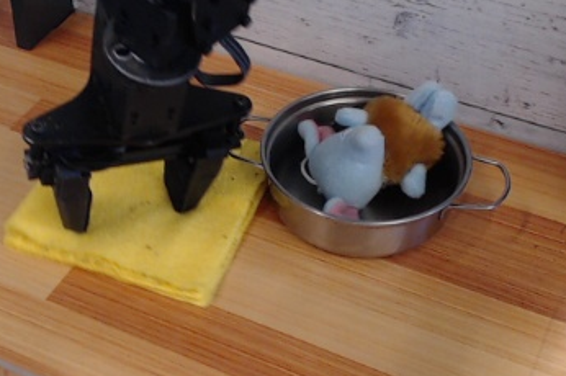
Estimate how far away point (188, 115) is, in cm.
44.4
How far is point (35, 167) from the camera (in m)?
0.43
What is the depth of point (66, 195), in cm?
44.0
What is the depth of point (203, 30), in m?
0.38
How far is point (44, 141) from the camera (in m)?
0.42
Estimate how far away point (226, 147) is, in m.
0.46
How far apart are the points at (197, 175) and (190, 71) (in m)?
0.08
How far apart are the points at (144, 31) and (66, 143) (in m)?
0.07
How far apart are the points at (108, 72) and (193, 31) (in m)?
0.06
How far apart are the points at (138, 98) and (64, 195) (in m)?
0.06
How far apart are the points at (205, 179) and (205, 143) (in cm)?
2.1
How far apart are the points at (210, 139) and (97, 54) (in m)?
0.06
